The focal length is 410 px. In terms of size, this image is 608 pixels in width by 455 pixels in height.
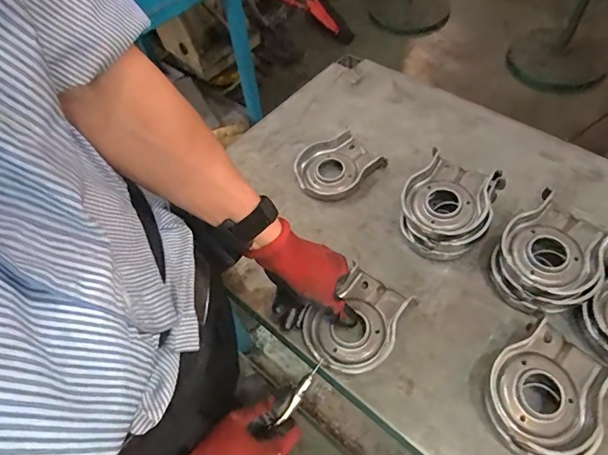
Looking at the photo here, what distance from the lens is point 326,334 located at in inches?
18.47

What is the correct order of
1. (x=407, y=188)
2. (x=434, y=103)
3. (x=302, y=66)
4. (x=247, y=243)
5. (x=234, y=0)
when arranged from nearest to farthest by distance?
(x=247, y=243)
(x=407, y=188)
(x=434, y=103)
(x=234, y=0)
(x=302, y=66)

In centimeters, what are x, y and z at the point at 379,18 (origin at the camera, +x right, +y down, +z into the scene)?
(44.5, -124.0, 241.0)

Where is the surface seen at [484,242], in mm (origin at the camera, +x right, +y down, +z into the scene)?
(236, 20, 531)

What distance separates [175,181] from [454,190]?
35.4 cm

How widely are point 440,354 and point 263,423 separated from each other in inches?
8.14

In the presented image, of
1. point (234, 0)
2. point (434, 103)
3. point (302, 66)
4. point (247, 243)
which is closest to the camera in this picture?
point (247, 243)

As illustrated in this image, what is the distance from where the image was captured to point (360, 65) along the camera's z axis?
0.785 meters

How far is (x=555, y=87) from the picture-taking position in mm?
2092

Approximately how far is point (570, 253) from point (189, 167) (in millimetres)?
428

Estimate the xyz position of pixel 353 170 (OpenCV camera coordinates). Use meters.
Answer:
(0.075, -0.087, 0.620)

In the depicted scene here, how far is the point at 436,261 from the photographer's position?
1.711 ft

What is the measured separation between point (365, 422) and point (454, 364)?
60.2 centimetres

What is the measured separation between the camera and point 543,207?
0.485 m

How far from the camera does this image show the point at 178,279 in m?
0.350

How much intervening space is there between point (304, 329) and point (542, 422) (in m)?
0.252

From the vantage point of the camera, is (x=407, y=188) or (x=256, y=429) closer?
(x=256, y=429)

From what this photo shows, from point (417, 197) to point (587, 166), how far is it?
273 millimetres

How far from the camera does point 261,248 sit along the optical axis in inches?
15.93

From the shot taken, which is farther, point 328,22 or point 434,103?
point 328,22

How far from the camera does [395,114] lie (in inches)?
27.47

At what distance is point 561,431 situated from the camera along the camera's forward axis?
383 mm

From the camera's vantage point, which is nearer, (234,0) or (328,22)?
(234,0)
